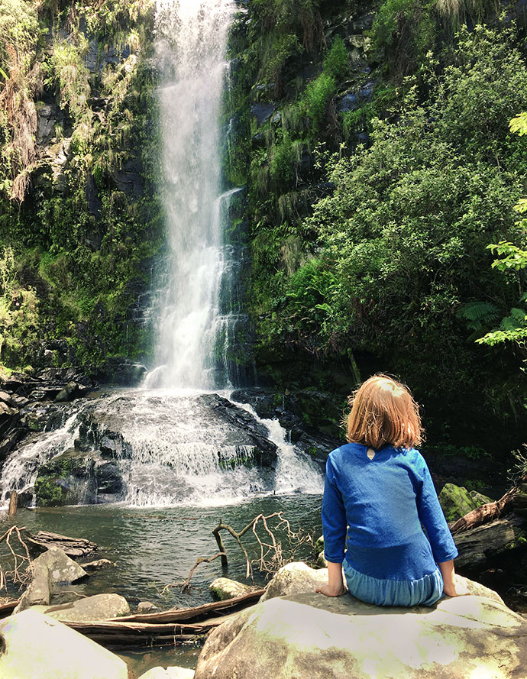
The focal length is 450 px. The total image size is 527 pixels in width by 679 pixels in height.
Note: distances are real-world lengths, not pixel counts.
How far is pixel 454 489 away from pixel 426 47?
12772 millimetres

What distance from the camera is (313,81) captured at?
16406 mm

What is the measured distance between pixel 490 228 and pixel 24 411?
12730 millimetres

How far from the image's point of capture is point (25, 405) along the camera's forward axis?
1348cm

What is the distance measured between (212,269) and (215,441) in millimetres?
8339

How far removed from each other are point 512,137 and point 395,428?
9.30 metres

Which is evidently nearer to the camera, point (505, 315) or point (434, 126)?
point (505, 315)

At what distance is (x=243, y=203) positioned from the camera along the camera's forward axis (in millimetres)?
18281

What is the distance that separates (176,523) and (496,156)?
9120 millimetres

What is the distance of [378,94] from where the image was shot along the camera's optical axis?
14211 mm

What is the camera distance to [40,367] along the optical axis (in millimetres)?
16734

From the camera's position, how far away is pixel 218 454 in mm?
10703

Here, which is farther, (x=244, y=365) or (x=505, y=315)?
(x=244, y=365)

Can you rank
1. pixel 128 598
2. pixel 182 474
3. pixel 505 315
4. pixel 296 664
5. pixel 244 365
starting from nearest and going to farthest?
pixel 296 664
pixel 128 598
pixel 505 315
pixel 182 474
pixel 244 365

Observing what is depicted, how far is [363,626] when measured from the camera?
1795mm

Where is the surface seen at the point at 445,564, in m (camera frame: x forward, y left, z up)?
(2.05, -0.83, -1.02)

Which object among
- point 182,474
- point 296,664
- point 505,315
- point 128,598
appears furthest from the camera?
point 182,474

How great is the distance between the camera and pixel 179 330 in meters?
16.8

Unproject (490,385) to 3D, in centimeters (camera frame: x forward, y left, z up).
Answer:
(922, -464, -93)

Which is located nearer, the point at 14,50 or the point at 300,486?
the point at 300,486

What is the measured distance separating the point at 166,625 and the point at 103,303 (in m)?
16.2

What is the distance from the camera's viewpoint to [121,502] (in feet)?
31.7

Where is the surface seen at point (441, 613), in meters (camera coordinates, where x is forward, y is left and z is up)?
(1.90, -0.75, -1.15)
